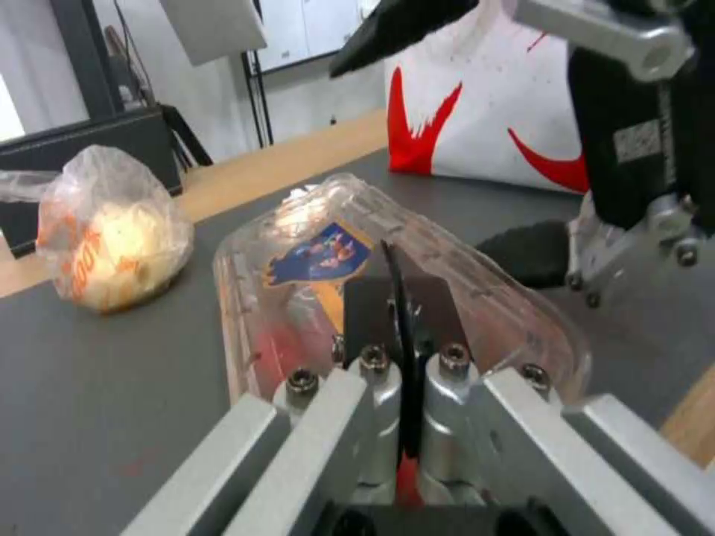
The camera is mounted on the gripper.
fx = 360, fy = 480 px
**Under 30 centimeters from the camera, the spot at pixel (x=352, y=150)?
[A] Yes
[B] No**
B

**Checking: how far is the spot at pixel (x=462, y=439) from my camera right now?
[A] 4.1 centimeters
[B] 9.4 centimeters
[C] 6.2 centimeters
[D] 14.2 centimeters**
B

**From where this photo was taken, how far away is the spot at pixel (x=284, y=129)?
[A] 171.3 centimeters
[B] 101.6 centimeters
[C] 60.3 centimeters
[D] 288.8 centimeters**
D

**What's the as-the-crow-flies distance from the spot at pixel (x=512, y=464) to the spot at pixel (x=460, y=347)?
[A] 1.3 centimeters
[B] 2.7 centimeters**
B

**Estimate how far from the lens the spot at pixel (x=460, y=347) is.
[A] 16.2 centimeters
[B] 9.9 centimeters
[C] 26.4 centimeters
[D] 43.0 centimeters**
B

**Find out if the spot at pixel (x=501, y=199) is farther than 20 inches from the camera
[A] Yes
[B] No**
B

